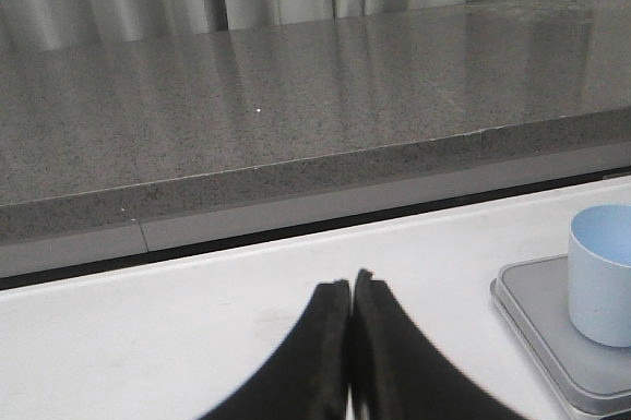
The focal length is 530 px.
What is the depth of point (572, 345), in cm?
39.1
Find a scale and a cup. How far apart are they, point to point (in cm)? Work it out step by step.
Scale: at (629, 399), depth ≈ 35.8 cm
Cup: at (627, 250), depth ≈ 39.8 cm
Difference across the image ≈ 9.7 cm
Depth difference = 39.8 − 35.8 = 4.0 cm
Distance = √(difference across the image² + depth difference²) = √(9.7² + 4.0²) = 10.5 cm
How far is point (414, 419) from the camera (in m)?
0.07
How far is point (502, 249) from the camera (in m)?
0.56
